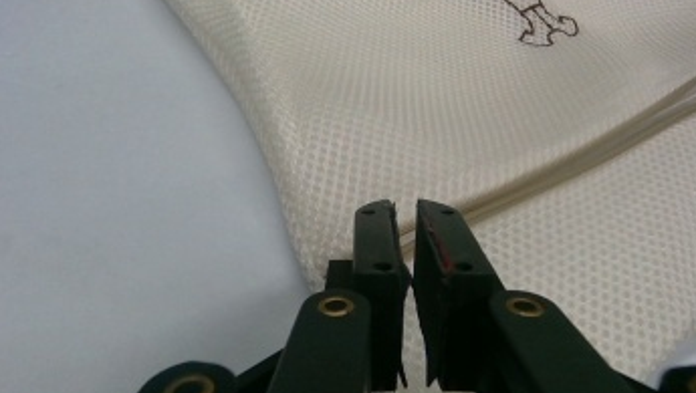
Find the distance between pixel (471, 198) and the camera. 16.8 centimeters
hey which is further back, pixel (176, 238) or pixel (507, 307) pixel (176, 238)
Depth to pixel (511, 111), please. 20.7 centimeters
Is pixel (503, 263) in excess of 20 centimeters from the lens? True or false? false
